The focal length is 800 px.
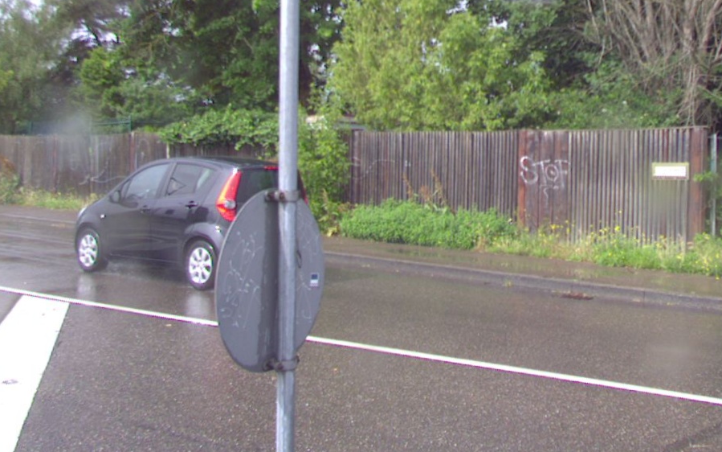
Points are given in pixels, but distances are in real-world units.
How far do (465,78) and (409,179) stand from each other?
8.56ft

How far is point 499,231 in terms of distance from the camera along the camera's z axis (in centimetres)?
1369

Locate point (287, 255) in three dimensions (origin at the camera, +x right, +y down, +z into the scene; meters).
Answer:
(-0.77, 0.30, 8.99)

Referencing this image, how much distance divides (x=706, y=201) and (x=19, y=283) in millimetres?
9368

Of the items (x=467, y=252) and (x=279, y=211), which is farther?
(x=467, y=252)

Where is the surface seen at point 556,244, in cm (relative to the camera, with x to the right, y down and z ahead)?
(321, 30, 1296)

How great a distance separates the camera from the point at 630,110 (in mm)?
14910

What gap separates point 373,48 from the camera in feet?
67.4

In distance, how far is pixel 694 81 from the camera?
12.4m

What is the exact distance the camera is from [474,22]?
15.8 metres

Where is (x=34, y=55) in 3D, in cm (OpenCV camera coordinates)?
(-3067, -1582, 7924)

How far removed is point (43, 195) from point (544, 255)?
17.4m

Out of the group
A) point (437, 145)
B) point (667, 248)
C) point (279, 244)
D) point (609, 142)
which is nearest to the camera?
point (279, 244)

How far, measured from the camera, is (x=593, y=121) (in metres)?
13.2

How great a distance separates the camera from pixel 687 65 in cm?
1193

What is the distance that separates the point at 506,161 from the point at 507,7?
186 inches

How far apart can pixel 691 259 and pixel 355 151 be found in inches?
294

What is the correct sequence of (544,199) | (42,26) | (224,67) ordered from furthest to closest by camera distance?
(42,26)
(224,67)
(544,199)

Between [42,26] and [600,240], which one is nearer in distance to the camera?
[600,240]

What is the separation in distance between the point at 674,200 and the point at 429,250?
4290 millimetres

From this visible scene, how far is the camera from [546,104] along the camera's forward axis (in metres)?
13.1

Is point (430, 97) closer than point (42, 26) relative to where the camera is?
Yes

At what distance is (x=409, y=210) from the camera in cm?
1509
